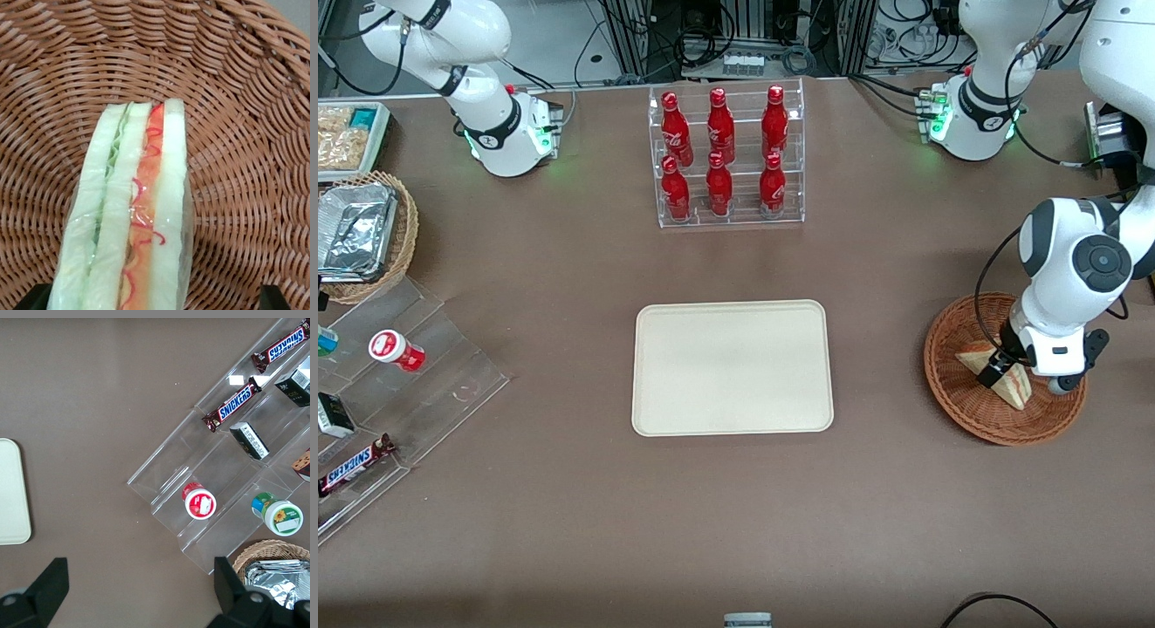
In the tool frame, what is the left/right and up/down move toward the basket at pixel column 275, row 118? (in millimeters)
right by 66 / up by 79
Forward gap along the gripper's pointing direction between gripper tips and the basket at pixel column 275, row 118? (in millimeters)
62
